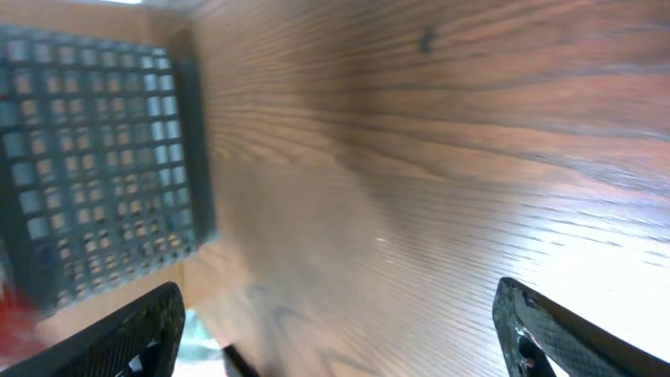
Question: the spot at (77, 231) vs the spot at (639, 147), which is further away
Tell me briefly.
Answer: The spot at (77, 231) is further away.

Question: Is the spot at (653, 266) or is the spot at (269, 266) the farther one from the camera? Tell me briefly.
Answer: The spot at (269, 266) is the more distant one.

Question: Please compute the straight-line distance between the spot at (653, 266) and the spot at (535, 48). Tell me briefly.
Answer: ~104 millimeters

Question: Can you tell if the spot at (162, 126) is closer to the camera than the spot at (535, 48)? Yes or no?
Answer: no

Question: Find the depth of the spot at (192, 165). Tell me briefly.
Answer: Depth: 551 millimeters.

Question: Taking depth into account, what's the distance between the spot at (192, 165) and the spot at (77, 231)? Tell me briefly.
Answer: Approximately 178 millimeters.

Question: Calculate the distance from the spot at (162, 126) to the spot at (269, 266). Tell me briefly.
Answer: Approximately 268 millimeters.

